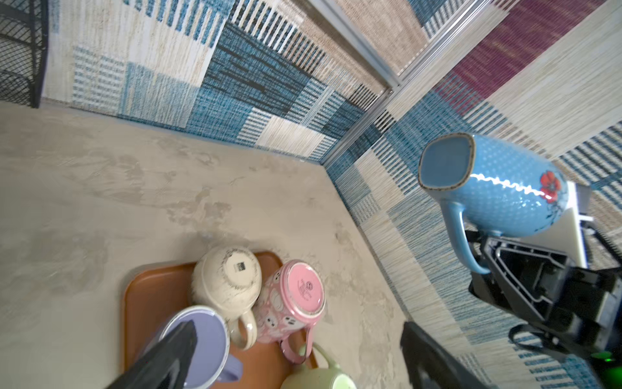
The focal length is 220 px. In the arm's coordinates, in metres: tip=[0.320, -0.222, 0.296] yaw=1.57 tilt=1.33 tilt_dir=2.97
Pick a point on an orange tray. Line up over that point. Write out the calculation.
Orange tray: at (156, 295)
Going straight down, the gripper lands at: (153, 388)
Gap right in the image ~ -0.037 m
Gap up in the image ~ 0.091 m
Image right, in the arm's axes = (cos(yaw), sin(yaw)) = (cos(1.57), sin(1.57)) = (0.001, 1.000)
Image up, in the arm's axes = (-sin(yaw), cos(yaw)) = (-1.000, 0.001)
Move = gap right * image right + gap up * image up = -0.037 * (0.001, 1.000) + 0.091 * (-1.000, 0.001) = (-0.091, -0.037) m
Target = tip + move = (0.320, -0.222) + (-0.091, -0.037) = (0.229, -0.259) m
Length of the move = sqrt((-0.091)**2 + (-0.037)**2) = 0.098 m
Lined up to begin with (within 0.02 m)? 0.098 >= 0.02, so no
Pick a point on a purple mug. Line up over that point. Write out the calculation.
Purple mug: at (214, 366)
Going straight down, the gripper lands at: (153, 388)
Gap right in the image ~ 0.037 m
Gap up in the image ~ 0.011 m
Image right, in the arm's axes = (cos(yaw), sin(yaw)) = (cos(1.57), sin(1.57)) = (0.001, 1.000)
Image up, in the arm's axes = (-sin(yaw), cos(yaw)) = (-1.000, 0.001)
Move = gap right * image right + gap up * image up = 0.037 * (0.001, 1.000) + 0.011 * (-1.000, 0.001) = (-0.011, 0.037) m
Target = tip + move = (0.320, -0.222) + (-0.011, 0.037) = (0.309, -0.185) m
Length of the move = sqrt((-0.011)**2 + 0.037**2) = 0.039 m
Lined up to begin with (within 0.02 m)? 0.039 >= 0.02, so no
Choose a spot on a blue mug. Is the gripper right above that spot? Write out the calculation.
Blue mug: at (493, 184)
Going straight down, the gripper lands at: (153, 388)
Gap right in the image ~ 0.135 m
Gap up in the image ~ 0.091 m
Image right, in the arm's axes = (cos(yaw), sin(yaw)) = (cos(1.57), sin(1.57)) = (0.001, 1.000)
Image up, in the arm's axes = (-sin(yaw), cos(yaw)) = (-1.000, 0.001)
Move = gap right * image right + gap up * image up = 0.135 * (0.001, 1.000) + 0.091 * (-1.000, 0.001) = (-0.091, 0.135) m
Target = tip + move = (0.320, -0.222) + (-0.091, 0.135) = (0.229, -0.087) m
Length of the move = sqrt((-0.091)**2 + 0.135**2) = 0.163 m
Lined up (within 0.02 m)? 0.163 >= 0.02, so no
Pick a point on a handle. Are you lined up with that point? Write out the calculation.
Handle: at (452, 209)
Going straight down, the gripper lands at: (153, 388)
Gap right in the image ~ 0.136 m
Gap up in the image ~ 0.091 m
Image right, in the arm's axes = (cos(yaw), sin(yaw)) = (cos(1.57), sin(1.57)) = (0.001, 1.000)
Image up, in the arm's axes = (-sin(yaw), cos(yaw)) = (-1.000, 0.001)
Move = gap right * image right + gap up * image up = 0.136 * (0.001, 1.000) + 0.091 * (-1.000, 0.001) = (-0.091, 0.136) m
Target = tip + move = (0.320, -0.222) + (-0.091, 0.136) = (0.229, -0.086) m
Length of the move = sqrt((-0.091)**2 + 0.136**2) = 0.164 m
Lined up (within 0.02 m)? 0.164 >= 0.02, so no
